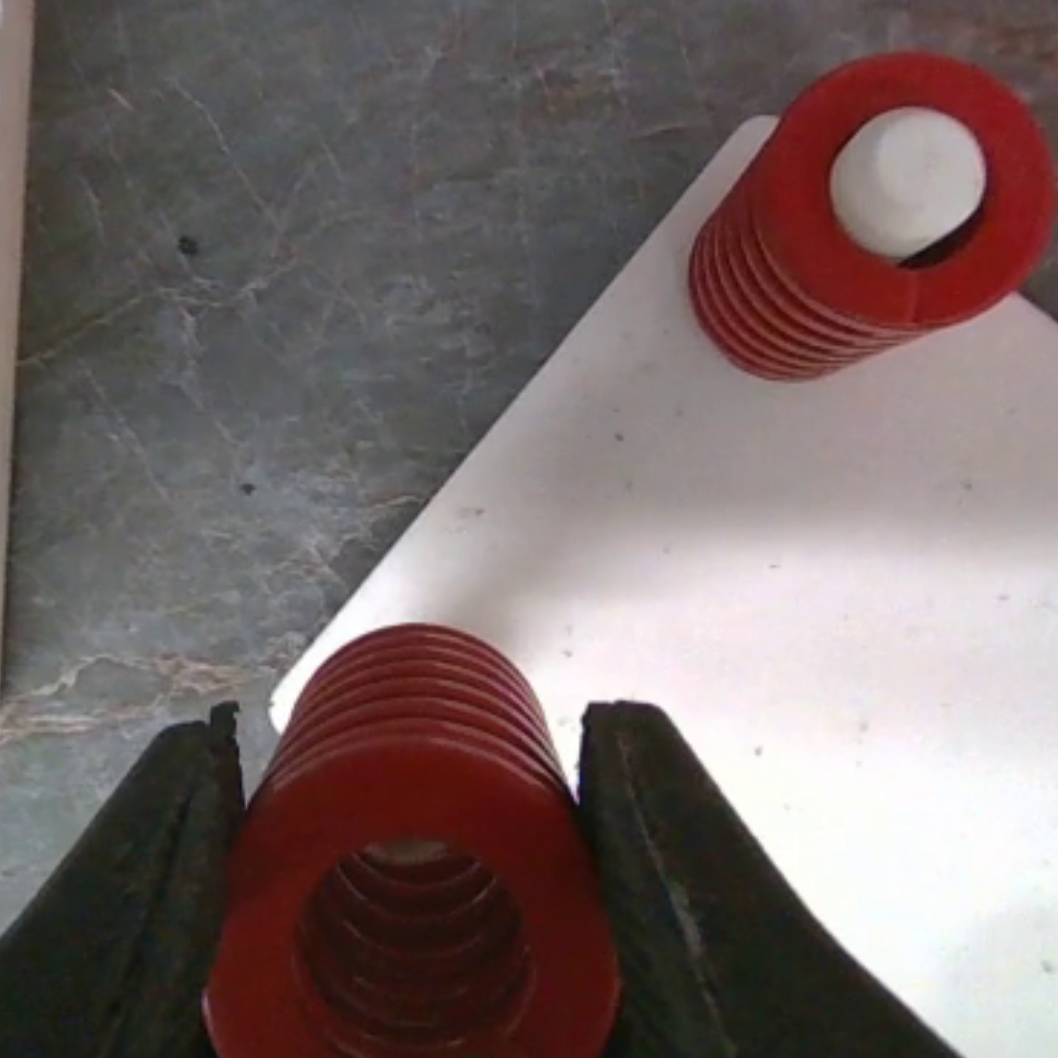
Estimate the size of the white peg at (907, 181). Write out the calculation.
Physical size ≈ 1.4 cm
Edges: (868, 122), (943, 235)
Size in the image = √((943 - 868)² + (235 - 122)²) = 136 px
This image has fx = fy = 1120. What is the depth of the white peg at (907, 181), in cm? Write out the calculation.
Distance = focal length · physical size / size in the image = 1120 · 1.4 / 136 = 11.5 cm
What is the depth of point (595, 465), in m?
0.166
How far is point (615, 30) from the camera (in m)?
0.187
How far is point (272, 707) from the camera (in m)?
0.181
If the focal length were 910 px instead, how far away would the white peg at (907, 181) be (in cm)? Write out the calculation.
Distance = focal length · physical size / size in the image = 910 · 1.4 / 136 = 9.4 cm
